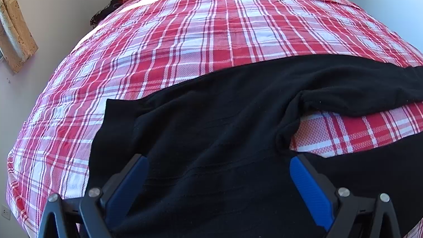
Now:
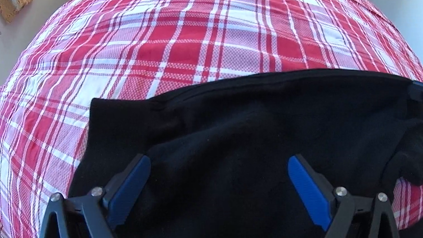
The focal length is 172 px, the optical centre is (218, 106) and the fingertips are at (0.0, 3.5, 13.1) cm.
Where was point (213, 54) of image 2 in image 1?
[172, 71]
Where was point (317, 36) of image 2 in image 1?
[249, 40]
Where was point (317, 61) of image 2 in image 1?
[243, 57]
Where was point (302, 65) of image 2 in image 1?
[228, 63]
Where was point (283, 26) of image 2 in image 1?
[222, 42]
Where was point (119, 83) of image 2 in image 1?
[121, 97]
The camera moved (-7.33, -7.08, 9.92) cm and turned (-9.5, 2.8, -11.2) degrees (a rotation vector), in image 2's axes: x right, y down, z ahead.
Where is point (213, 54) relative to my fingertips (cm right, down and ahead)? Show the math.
In image 1: (172, 71)
Lens distortion: small
Corrected for the turn = (172, 71) rotated by (9.5, -2.8, 11.2) degrees = (171, 29)
Shift in x = 171 - 213 = -42 px
Pixels from centre = 171 - 218 = -47 px
Depth = (focal length * move right - pixels from centre * move ahead) / shift = (172 * (-7.33) - (-47) * 9.92) / (-42) = (-1260.76 - (-466.24)) / (-42) = -794.52 / (-42) = 18.9 cm
Right of the camera ≈ -0.5 cm
Down from the camera ≈ -5.9 cm
Offset = (right, down, depth) - fingertips = (-0.5, -5.9, 18.9) - (0.0, 3.5, 13.1) = (-0.5, -9.4, 5.8) cm
Is that point where the fingertips would close? no
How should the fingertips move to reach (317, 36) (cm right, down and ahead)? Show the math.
In image 1: (249, 40)
Lens distortion: too large to triangulate
Depth by eye ≈ 21.6 cm
Right of the camera ≈ 15.3 cm
Down from the camera ≈ -10.8 cm
Offset = (right, down, depth) - fingertips = (15.3, -10.8, 21.6) - (0.0, 3.5, 13.1) = (15.3, -14.3, 8.5) cm
Is that point where the fingertips would close? no
